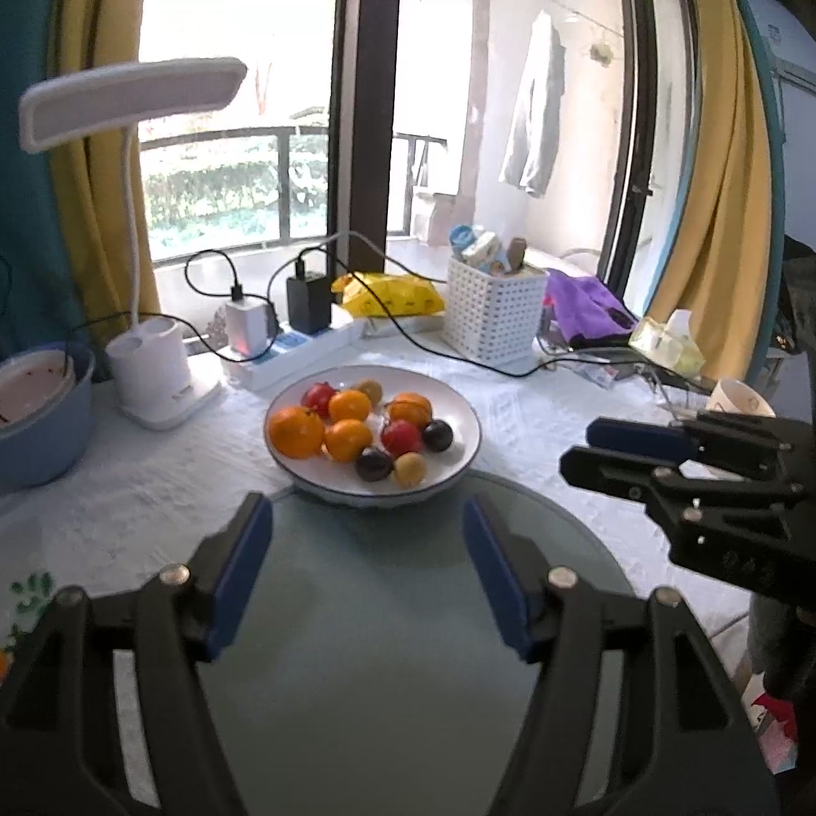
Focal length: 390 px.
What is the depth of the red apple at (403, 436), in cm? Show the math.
Physical span ≈ 3.1 cm
Endpoints: (382, 443), (420, 432)
Span in pixels = √((420 - 382)² + (443 - 432)²) = 40 px
Distance = focal length × physical span / span in pixels = 390 × 3.1 / 40 = 30.2 cm
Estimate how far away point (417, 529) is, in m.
0.261
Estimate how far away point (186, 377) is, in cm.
38.6
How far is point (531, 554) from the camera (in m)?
0.085
